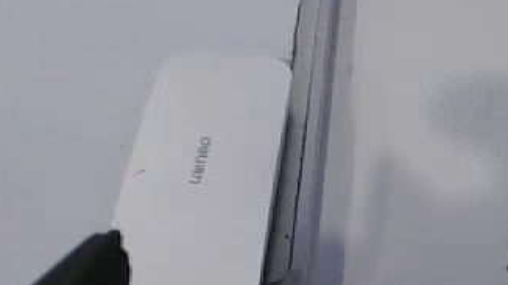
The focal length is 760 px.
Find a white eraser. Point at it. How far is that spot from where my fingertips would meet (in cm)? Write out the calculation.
Where the fingertips would meet: pixel (315, 276), depth ≈ 12.1 cm
White eraser: pixel (197, 198), depth ≈ 30.1 cm
Ahead = object depth - fingertip depth = 30.1 - 12.1 = 18.0 cm
Right of the fingertips ≈ -4.9 cm
Down from the fingertips ≈ 0.7 cm
Straight-line distance = √(ahead² + right² + down²) = √(18.0² + (-4.9)² + 0.7²) = 18.7 cm
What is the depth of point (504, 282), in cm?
32.2
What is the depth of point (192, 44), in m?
0.391
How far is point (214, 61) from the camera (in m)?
0.353
